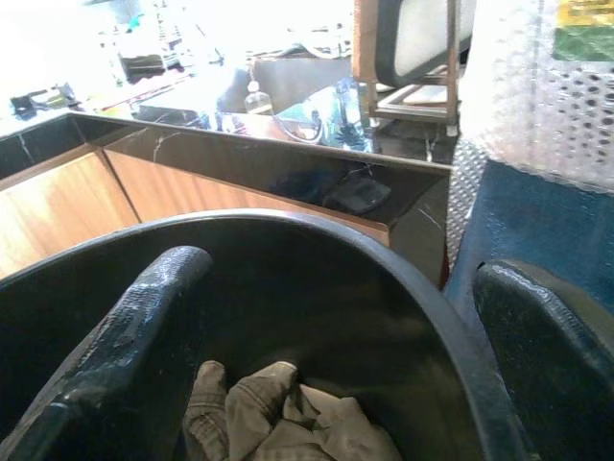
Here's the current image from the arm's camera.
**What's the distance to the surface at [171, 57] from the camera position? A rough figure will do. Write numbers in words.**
one hundred thirty centimetres

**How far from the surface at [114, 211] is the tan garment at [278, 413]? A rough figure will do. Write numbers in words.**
one hundred twenty-one centimetres

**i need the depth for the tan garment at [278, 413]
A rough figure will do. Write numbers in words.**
twenty-nine centimetres

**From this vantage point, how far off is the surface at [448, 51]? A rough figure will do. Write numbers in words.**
forty-one centimetres

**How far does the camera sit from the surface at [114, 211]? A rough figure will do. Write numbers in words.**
one hundred thirty-one centimetres

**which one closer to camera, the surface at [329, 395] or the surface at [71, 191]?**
the surface at [329, 395]

